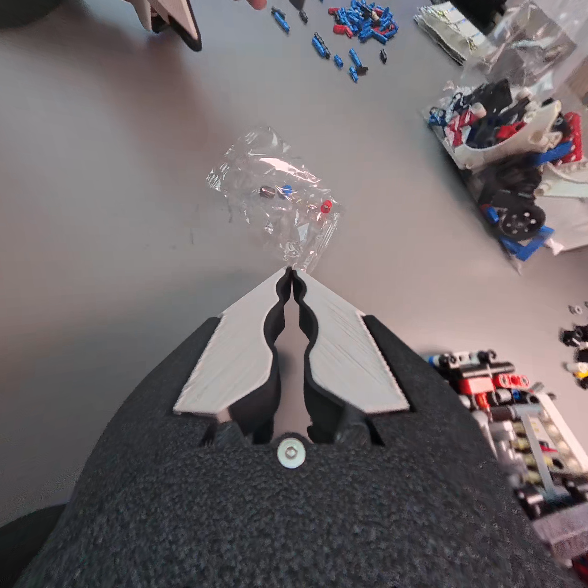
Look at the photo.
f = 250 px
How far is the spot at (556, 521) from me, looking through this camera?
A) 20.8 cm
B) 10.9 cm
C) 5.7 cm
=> B
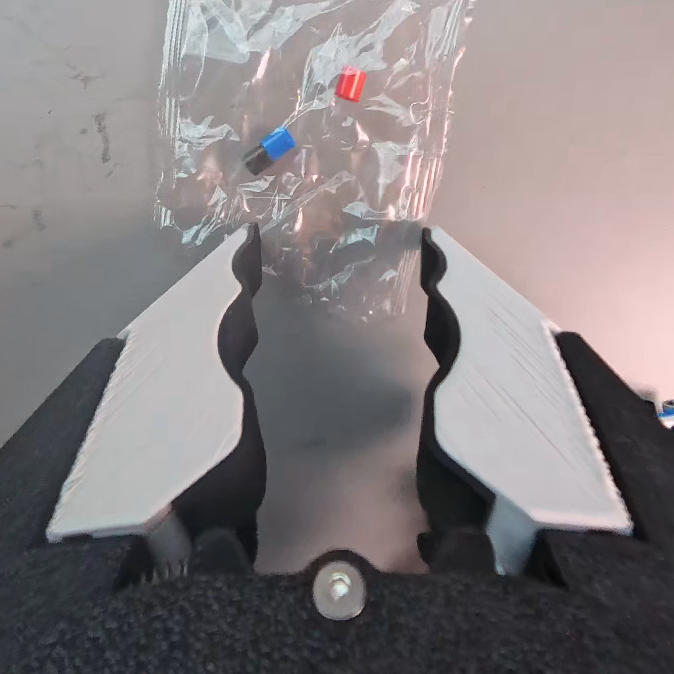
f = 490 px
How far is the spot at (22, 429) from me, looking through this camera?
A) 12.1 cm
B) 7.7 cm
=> B
